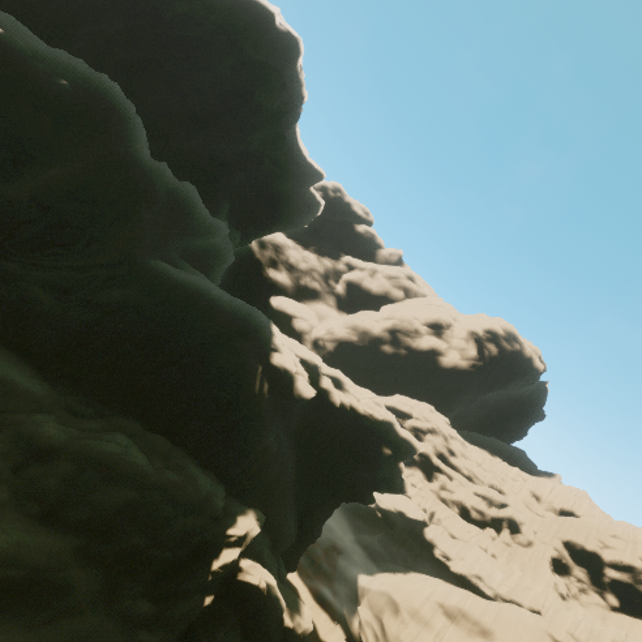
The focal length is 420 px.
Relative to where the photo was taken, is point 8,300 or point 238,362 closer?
point 8,300

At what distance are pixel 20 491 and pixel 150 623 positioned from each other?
6774 millimetres

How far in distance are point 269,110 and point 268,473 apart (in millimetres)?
36480

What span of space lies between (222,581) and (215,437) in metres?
7.63

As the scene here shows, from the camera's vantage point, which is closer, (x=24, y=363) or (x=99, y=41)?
(x=24, y=363)

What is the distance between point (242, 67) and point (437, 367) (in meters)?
58.1

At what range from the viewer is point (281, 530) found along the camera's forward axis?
990 inches

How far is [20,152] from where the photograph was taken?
20021mm

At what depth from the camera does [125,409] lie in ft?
72.4

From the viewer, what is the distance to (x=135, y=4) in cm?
3320

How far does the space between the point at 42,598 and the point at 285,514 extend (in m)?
15.8

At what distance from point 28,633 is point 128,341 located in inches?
554

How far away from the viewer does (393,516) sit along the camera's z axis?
45146 mm

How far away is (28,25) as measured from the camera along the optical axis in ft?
104

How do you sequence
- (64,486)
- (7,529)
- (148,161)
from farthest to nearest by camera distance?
(148,161) → (64,486) → (7,529)

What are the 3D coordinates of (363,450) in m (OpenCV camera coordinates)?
(3.22, 10.22, 32.44)

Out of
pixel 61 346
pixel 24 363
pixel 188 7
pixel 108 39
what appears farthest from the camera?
pixel 188 7

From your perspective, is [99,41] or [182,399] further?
[99,41]

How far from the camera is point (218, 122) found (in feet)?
135

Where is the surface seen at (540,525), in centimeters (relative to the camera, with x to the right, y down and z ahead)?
(2467, 2325, 4821)

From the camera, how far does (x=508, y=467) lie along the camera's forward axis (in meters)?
65.4

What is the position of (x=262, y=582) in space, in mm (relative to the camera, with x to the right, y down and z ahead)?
(-2716, 12176, 18710)

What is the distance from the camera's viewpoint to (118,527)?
15.6 meters
